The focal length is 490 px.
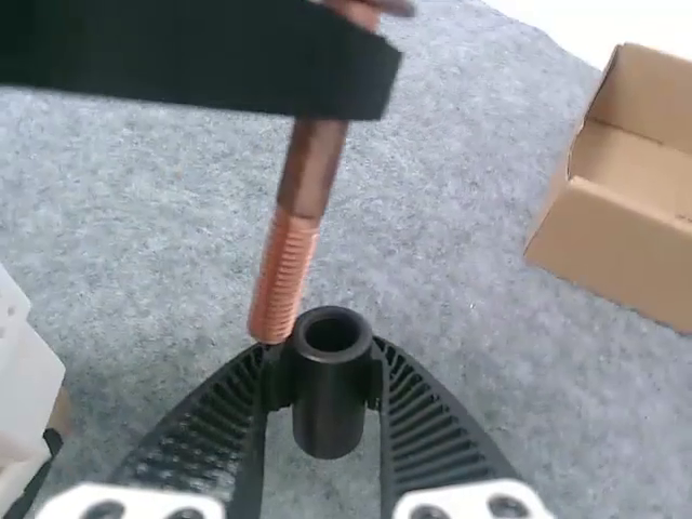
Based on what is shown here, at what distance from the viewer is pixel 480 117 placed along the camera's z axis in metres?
0.40

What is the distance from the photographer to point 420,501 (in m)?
0.07

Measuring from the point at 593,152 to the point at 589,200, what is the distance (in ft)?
0.48

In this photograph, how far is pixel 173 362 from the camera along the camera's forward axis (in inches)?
9.45

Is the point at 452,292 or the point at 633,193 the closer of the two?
the point at 452,292

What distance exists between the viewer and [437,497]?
0.07 metres

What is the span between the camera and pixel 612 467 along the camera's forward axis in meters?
0.23

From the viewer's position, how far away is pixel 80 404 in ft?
0.72

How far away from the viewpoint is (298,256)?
87 mm

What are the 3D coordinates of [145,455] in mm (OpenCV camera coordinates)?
(-35, 33, 82)

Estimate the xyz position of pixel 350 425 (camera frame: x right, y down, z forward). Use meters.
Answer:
(-0.001, 0.043, 0.127)

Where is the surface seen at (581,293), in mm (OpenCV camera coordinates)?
(137, 21, 298)

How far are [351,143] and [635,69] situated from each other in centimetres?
22.1

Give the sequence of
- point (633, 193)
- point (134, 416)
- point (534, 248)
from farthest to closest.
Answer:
1. point (633, 193)
2. point (534, 248)
3. point (134, 416)

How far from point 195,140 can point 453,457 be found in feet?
1.02

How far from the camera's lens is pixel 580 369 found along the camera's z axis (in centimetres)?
26.5

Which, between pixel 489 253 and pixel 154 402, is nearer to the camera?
pixel 154 402

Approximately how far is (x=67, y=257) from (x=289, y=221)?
0.775 feet

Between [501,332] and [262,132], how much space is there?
0.21 m

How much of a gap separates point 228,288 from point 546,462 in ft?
0.60

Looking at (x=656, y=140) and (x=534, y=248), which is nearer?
(x=534, y=248)

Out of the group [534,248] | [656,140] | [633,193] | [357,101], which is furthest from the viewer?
[656,140]

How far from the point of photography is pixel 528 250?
303 mm
